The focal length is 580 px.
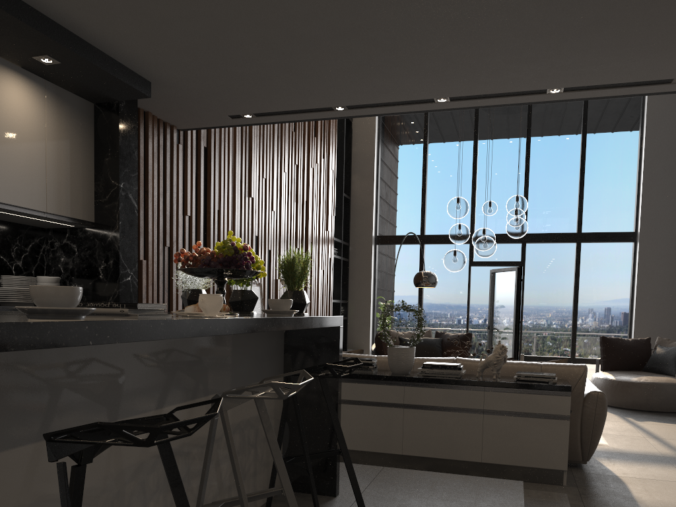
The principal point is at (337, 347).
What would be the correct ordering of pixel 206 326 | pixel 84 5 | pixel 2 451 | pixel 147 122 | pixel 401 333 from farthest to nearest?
1. pixel 401 333
2. pixel 147 122
3. pixel 84 5
4. pixel 206 326
5. pixel 2 451

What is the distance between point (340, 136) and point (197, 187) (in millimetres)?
5336

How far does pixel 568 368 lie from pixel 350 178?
6.89m

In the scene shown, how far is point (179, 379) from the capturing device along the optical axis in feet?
6.65

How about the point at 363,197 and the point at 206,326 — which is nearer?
the point at 206,326

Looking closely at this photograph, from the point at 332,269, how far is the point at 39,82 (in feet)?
18.9

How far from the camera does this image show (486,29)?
299 cm

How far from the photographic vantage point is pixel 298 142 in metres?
7.37

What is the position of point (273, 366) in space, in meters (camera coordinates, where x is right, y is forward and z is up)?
(-0.31, 2.82, -0.09)

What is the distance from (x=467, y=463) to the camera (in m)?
4.19

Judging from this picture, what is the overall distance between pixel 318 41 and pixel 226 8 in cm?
55

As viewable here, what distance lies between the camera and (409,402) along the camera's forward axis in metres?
4.27

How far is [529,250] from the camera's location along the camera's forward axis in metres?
9.77

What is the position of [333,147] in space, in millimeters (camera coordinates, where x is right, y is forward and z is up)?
(-65, 8756, 3031)

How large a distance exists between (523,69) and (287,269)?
6.67 feet

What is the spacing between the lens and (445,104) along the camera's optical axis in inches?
161

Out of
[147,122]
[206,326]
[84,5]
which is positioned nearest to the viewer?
[206,326]

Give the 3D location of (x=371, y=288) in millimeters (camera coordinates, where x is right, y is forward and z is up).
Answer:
(610, 10372, 1067)

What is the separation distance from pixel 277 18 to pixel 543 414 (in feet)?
9.66

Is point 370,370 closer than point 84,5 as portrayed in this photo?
No

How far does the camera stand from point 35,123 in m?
3.48

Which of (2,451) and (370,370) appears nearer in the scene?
(2,451)

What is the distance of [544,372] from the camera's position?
4377 millimetres
